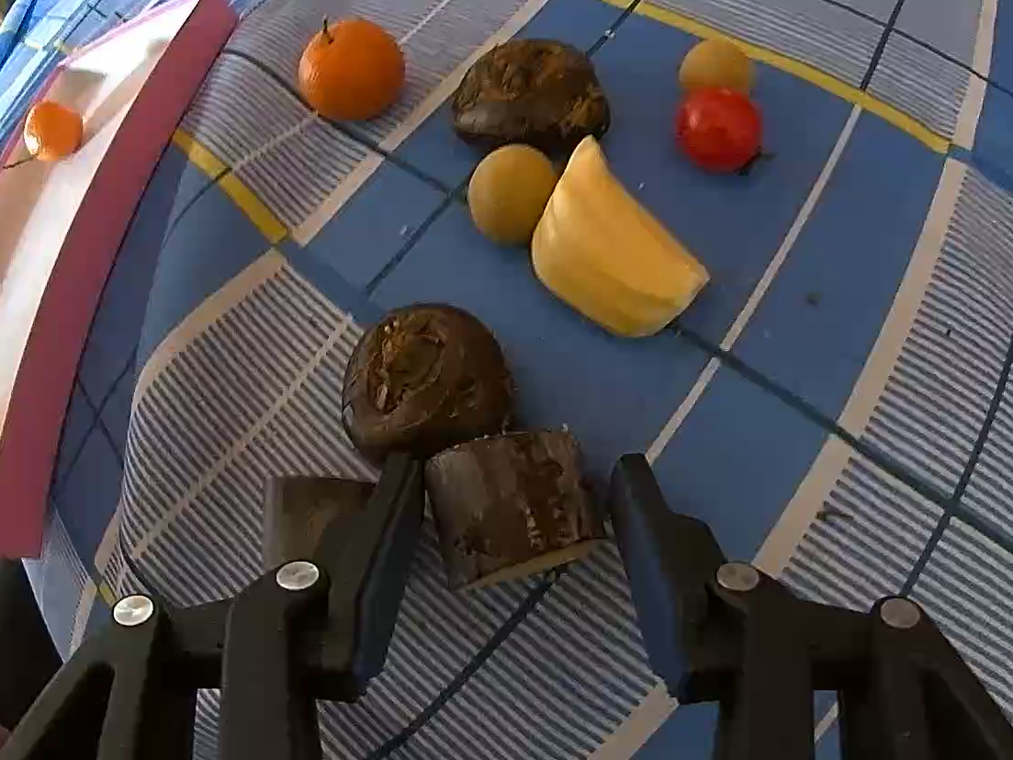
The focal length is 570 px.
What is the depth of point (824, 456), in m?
0.124
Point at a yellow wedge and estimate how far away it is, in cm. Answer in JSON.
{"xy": [611, 250], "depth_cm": 13.4}
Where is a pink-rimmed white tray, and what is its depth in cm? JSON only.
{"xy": [69, 264], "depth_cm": 17.9}
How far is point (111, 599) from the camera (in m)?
0.149
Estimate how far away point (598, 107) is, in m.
0.165
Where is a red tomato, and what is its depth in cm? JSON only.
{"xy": [718, 128], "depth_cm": 15.0}
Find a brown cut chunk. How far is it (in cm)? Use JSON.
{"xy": [514, 507], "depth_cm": 10.6}
